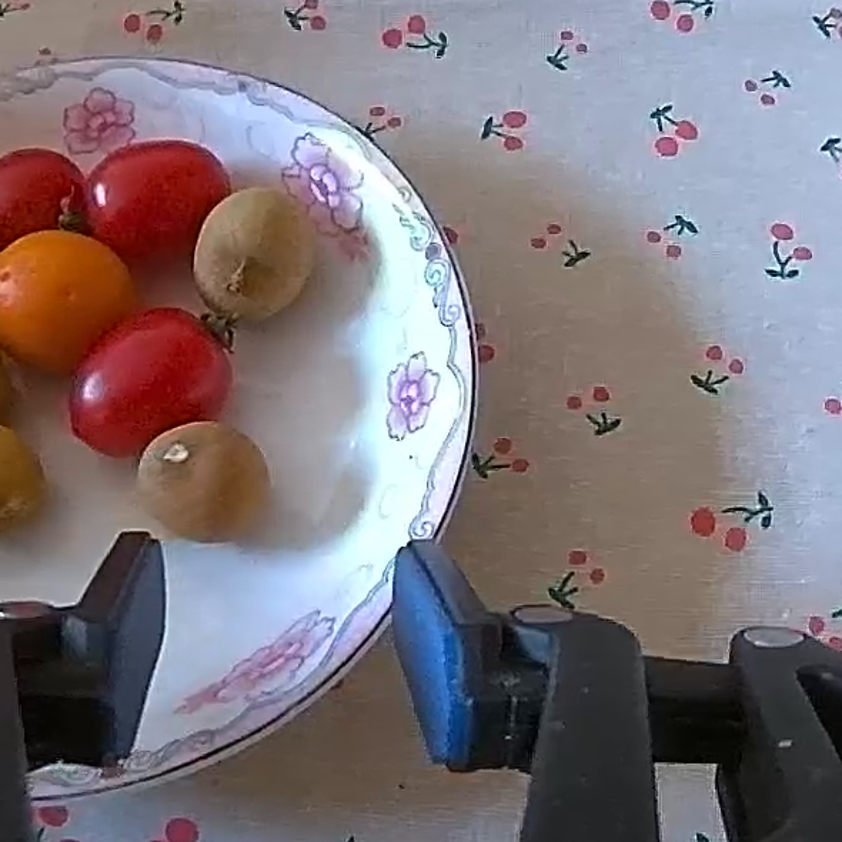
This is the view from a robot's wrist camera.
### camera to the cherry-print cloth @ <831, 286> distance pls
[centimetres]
That's 24 centimetres.

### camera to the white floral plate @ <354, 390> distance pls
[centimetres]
That's 23 centimetres.

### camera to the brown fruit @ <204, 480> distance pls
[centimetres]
That's 21 centimetres.

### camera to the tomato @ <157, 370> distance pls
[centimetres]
That's 22 centimetres.

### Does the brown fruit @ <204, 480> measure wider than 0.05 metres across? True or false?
False.

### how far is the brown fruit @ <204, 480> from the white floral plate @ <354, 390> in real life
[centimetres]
They're about 4 centimetres apart.

